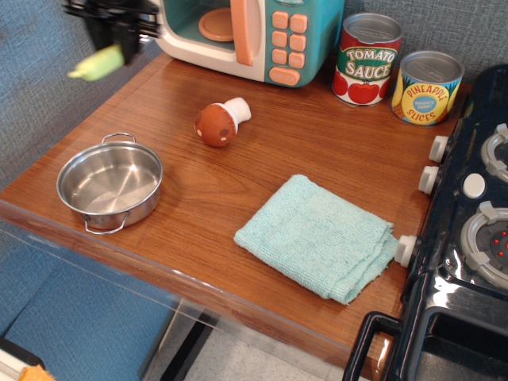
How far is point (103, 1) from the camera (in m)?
0.443
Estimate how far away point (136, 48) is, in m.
0.497
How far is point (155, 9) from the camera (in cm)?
44.3
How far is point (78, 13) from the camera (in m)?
0.472
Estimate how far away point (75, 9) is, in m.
0.471
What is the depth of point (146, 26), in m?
0.456
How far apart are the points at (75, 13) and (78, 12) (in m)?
0.005
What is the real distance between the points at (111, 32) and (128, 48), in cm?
4.3
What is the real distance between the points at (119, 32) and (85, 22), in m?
0.037
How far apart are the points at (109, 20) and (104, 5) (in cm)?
2.4
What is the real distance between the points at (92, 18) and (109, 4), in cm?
2.8
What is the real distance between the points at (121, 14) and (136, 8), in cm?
3.1
